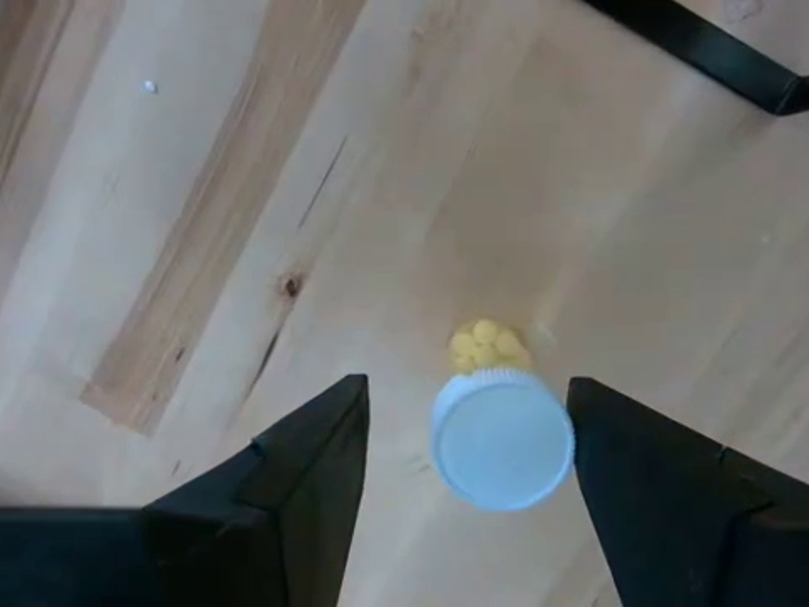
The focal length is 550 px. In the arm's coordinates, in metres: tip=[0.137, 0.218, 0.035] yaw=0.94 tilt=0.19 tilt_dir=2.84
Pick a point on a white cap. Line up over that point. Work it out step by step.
White cap: pixel (501, 422)
Spot straight below the gripper: (478, 403)
Error right in the picture: about 0.004 m
Error up in the picture: about 0.002 m
Picture right, in the arm's axes = (cos(yaw), sin(yaw)) = (cos(0.94), sin(0.94)) = (0.590, 0.808)
Picture up, in the arm's axes = (-sin(yaw), cos(yaw)) = (-0.808, 0.590)
Move = error right * picture right + error up * picture up = 0.004 * (0.590, 0.808) + 0.002 * (-0.808, 0.590) = (0.001, 0.004) m
New position = tip + move = (0.137, 0.218) + (0.001, 0.004) = (0.138, 0.222) m
Distance to move = sqrt(0.001^2 + 0.004^2) = 0.004 m
Lined up already (within 0.02 m)? 0.004 < 0.02, so yes
